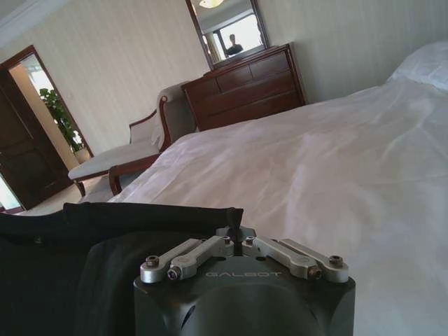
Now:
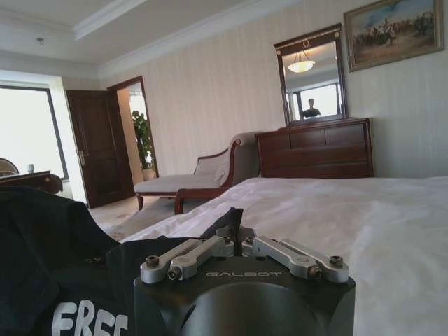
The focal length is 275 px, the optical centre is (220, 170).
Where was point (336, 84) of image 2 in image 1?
[251, 15]
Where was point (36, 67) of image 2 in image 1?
out of view
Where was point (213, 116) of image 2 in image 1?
[132, 76]
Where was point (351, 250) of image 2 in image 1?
[287, 200]
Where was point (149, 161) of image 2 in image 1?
[79, 141]
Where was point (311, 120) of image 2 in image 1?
[235, 57]
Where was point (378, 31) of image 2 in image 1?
out of view
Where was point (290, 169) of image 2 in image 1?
[225, 114]
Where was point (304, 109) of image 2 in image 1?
[227, 47]
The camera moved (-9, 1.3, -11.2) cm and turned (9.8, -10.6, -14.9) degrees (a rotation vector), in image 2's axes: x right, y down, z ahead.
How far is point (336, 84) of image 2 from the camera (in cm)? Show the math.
Match in image 1: (251, 15)
Lens distortion: small
With the camera's turn undone = (251, 15) rotated by (-9.8, 10.6, 14.9) degrees = (332, 85)
Shift in x = 332 - 336 = -4 px, too small to triangulate
Estimated depth ≈ 298.5 cm
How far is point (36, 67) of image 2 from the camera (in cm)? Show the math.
Match in image 1: out of view, so can't triangulate
Estimated depth ≈ 412.4 cm
